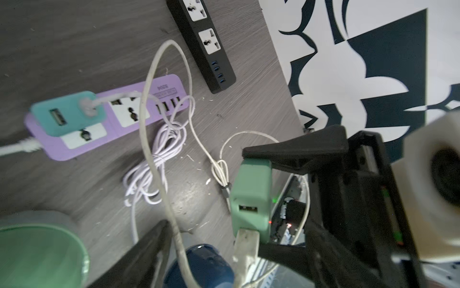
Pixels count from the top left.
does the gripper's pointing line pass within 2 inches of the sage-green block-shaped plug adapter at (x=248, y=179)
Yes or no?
yes
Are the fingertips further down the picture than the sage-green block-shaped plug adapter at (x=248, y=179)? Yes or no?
yes
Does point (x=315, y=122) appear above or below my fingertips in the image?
above
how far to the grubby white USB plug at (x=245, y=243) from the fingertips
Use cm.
~0.9 centimeters
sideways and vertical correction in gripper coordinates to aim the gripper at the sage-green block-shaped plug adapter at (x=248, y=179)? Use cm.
right: 0.9 centimeters, up: 2.2 centimeters
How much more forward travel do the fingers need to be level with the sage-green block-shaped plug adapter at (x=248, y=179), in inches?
~0.6 inches
